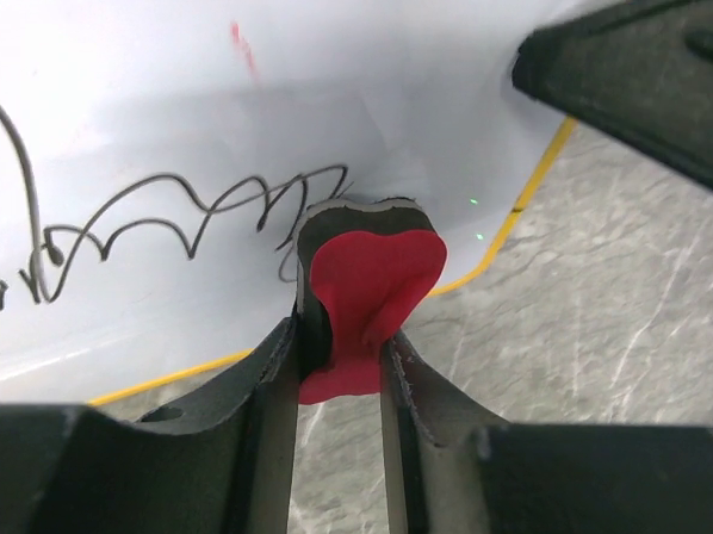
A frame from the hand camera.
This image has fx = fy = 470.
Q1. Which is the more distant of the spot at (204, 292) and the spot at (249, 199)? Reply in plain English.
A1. Of the pair the spot at (204, 292) and the spot at (249, 199), the one farther out is the spot at (204, 292).

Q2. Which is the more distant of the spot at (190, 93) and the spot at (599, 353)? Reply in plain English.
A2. Of the pair the spot at (190, 93) and the spot at (599, 353), the one farther out is the spot at (599, 353).

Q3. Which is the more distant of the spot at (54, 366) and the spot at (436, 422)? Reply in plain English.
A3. Of the pair the spot at (54, 366) and the spot at (436, 422), the one farther out is the spot at (54, 366).

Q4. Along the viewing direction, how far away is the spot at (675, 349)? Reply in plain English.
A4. Relative to the camera, the spot at (675, 349) sits at a depth of 34.4 cm.

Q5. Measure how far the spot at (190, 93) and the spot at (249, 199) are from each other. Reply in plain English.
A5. The segment joining the spot at (190, 93) and the spot at (249, 199) has a length of 3.6 cm.

